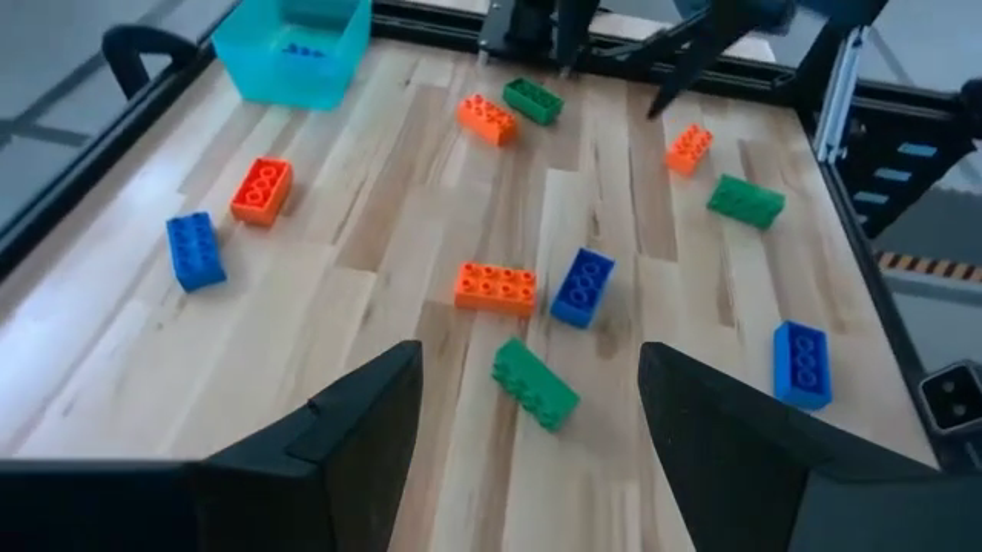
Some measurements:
Viewing the camera frame through a mirror by mistake, on which side of the gripper would the blue brick at pixel [580, 290] seem to be, right or left?
=> left
Scanning upward from the bottom edge of the image, which of the green block at pixel [527, 377] or the red-orange block at pixel [496, 289] do you hit first?
=> the green block
